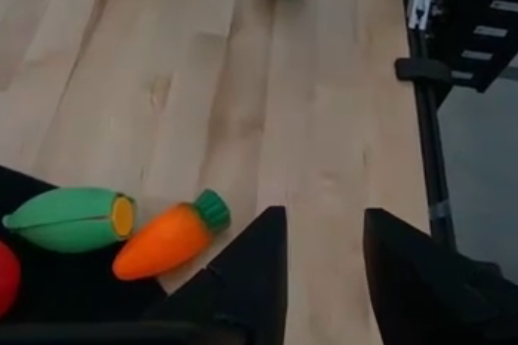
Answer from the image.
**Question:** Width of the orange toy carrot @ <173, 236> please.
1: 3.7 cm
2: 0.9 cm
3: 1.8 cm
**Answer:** 1: 3.7 cm

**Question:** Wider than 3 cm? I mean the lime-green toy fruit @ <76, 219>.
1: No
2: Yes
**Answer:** 2: Yes

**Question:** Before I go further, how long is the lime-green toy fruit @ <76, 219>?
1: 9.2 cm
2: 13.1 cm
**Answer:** 1: 9.2 cm

